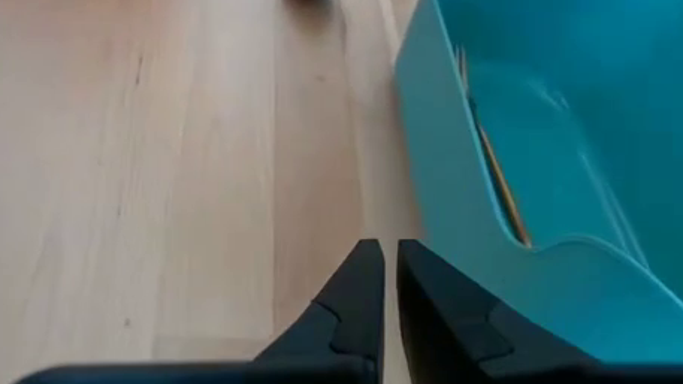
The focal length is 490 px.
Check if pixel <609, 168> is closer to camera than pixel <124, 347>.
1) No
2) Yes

1)

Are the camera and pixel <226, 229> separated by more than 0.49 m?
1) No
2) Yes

1)

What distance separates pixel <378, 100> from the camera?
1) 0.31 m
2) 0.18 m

1)

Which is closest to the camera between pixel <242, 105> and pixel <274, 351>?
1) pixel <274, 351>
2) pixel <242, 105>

1)

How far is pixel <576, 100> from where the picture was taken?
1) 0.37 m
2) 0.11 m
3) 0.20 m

1)

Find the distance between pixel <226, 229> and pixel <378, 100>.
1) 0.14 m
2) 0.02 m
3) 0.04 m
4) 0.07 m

1)

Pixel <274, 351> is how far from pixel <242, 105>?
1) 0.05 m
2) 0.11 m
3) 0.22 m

3)

